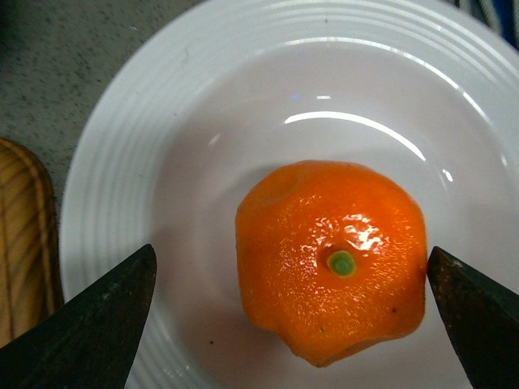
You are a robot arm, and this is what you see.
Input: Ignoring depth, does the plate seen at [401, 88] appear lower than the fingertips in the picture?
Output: no
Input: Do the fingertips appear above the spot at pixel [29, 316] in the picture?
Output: yes
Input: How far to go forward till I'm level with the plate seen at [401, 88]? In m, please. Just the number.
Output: 0.083
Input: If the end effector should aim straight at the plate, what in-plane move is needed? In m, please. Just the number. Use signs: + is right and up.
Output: (0.059, 0.035)
